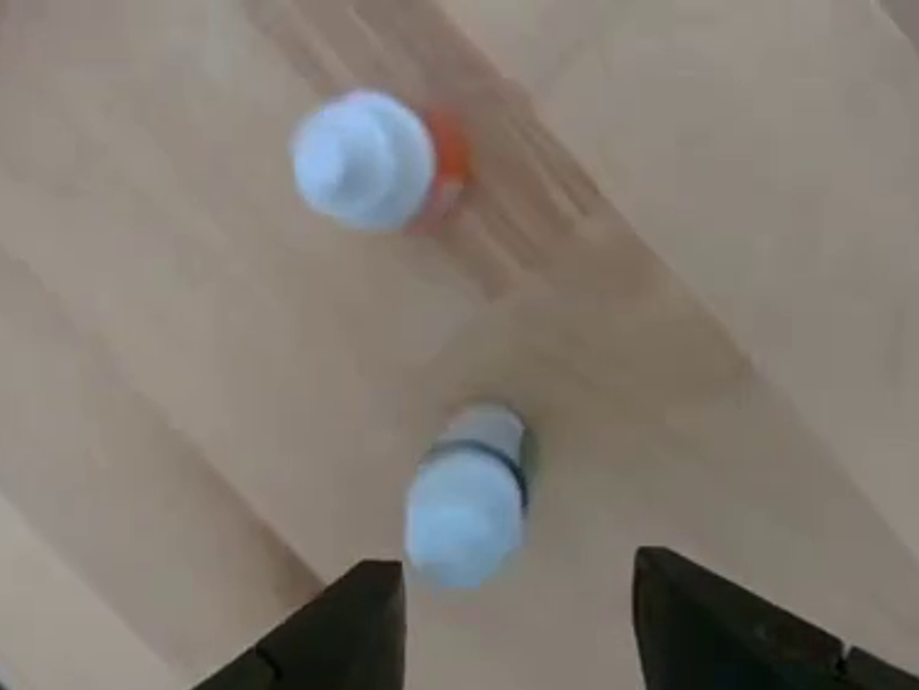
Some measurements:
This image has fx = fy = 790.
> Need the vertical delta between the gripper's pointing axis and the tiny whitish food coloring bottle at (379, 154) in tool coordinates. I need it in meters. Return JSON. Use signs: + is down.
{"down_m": -0.055}
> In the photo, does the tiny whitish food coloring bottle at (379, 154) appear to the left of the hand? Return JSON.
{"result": true}
